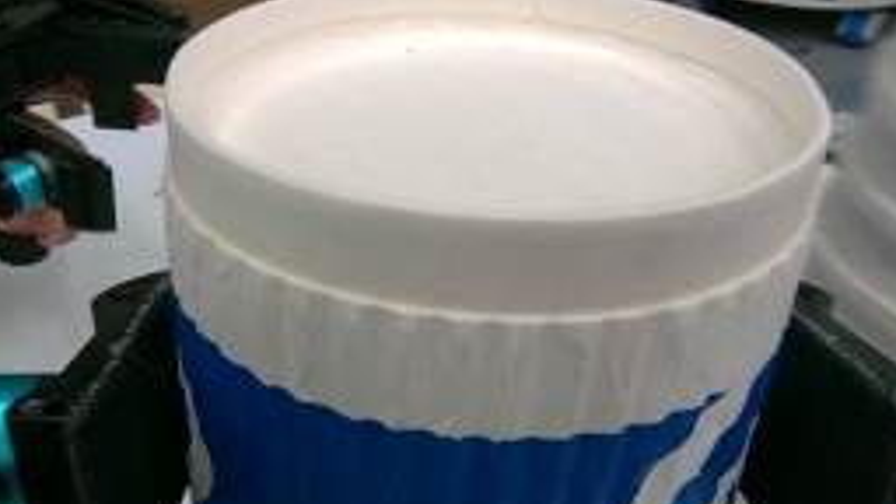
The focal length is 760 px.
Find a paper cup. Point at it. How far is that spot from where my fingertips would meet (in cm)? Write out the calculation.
Where the fingertips would meet: pixel (451, 417), depth ~ 11.2 cm
Paper cup: pixel (491, 166), depth ~ 7.0 cm
Ahead = object depth - fingertip depth = 7.0 - 11.2 = -4.2 cm
Right of the fingertips ~ 0.0 cm
Down from the fingertips ~ -2.6 cm
Total distance = sqrt(ahead**2 + right**2 + down**2) = sqrt((-4.2)**2 + 0.0**2 + (-2.6)**2) = 4.9 cm
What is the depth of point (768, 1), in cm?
255.1
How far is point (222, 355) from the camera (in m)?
0.072
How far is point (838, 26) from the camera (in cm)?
262.9
